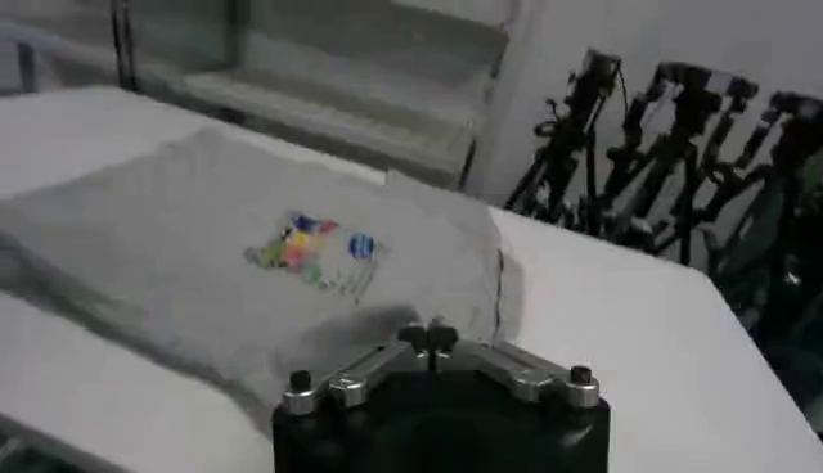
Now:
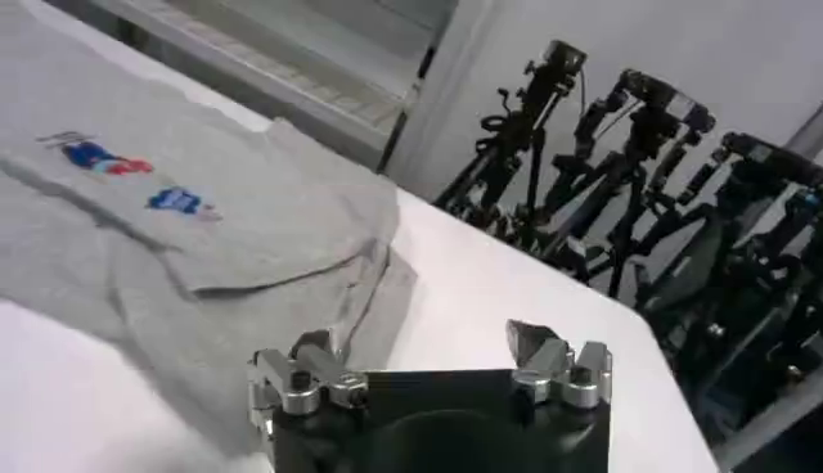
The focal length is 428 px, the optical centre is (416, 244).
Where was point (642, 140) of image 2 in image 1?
[687, 120]
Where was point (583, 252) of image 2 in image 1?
[649, 229]
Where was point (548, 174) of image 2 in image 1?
[603, 166]
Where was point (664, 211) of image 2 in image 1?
[722, 178]
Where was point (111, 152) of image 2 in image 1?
[314, 218]
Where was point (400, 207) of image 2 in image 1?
[494, 220]
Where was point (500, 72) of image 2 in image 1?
[546, 85]
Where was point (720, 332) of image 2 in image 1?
[797, 282]
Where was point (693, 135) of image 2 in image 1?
[738, 104]
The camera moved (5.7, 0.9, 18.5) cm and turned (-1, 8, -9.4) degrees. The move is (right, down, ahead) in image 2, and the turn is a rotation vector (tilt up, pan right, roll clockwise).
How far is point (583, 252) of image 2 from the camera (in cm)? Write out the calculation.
In image 1: (649, 229)
Lens distortion: small
With the camera's turn undone = (649, 229) rotated by (1, -8, 9.4) degrees = (577, 254)
Shift in x = 577 - 583 = -6 px, too small to triangulate
Depth by eye ≈ 116.0 cm
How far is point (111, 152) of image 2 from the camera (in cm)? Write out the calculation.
In image 1: (314, 218)
Lens distortion: small
With the camera's turn undone = (314, 218) rotated by (1, -8, 9.4) degrees = (255, 187)
Shift in x = 255 - 111 = 144 px
Pixels from centre = 255 - 416 = -161 px
Depth = (focal length * move right - pixels from centre * move ahead) / shift = (428 * 5.7 - (-161) * 18.5) / 144 = (2439.6 - (-2978.5)) / 144 = 5418.1 / 144 = 37.6 cm
